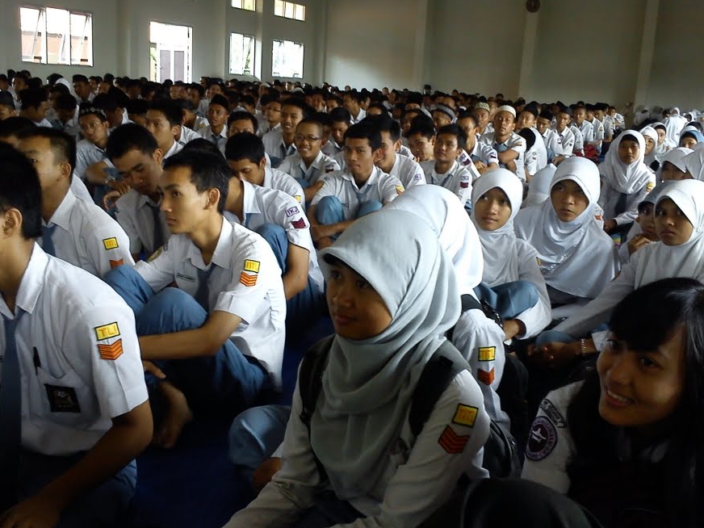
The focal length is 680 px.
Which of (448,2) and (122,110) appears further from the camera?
(448,2)

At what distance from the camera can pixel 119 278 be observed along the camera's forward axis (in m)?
2.50

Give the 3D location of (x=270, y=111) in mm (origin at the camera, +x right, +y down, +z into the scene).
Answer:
(-864, -1623, 7357)

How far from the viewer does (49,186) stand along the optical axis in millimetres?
2721

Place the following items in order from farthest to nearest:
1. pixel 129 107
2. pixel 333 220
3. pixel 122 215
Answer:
pixel 129 107 → pixel 333 220 → pixel 122 215

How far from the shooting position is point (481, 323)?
206 cm

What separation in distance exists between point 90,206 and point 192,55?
43.8ft

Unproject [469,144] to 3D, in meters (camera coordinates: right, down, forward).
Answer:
(1.10, -1.12, 6.39)

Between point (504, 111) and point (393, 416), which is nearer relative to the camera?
point (393, 416)

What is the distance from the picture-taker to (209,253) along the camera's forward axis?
258 cm

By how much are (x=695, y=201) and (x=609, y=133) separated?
10248 millimetres

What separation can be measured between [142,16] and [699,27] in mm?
12010

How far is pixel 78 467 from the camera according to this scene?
1.57 metres

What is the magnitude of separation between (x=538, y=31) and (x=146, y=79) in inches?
357

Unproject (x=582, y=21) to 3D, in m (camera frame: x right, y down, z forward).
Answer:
(5.30, -5.58, 15.67)

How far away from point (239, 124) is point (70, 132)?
89.6 inches

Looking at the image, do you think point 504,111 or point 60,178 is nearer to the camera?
point 60,178

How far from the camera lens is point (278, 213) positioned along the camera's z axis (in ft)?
10.8

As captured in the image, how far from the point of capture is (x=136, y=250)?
11.8ft

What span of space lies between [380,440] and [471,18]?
16892 mm

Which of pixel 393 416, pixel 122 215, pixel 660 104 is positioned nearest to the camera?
pixel 393 416

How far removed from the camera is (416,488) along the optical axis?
4.29 feet

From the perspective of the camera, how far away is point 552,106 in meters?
11.1
